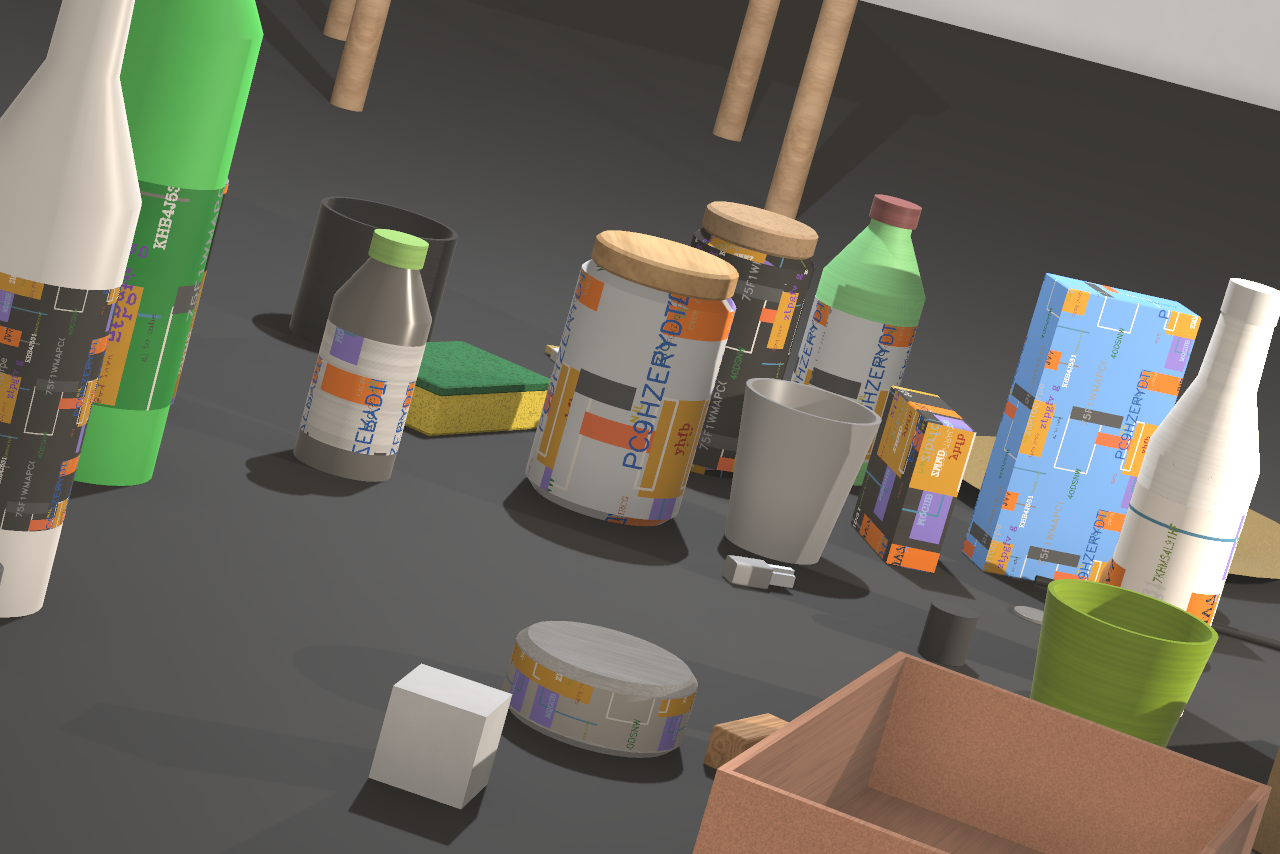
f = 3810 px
Depth estimate for the box at x=1077, y=429, please.
Answer: 7.2 ft
Using depth, how far is the cap at x=947, y=633 from pixel x=814, y=358?
Answer: 1.2 ft
Camera distance of pixel x=647, y=574?
Answer: 6.6 ft
Q: distance between the box at x=1077, y=429 and pixel x=534, y=481?
Answer: 1.1 ft
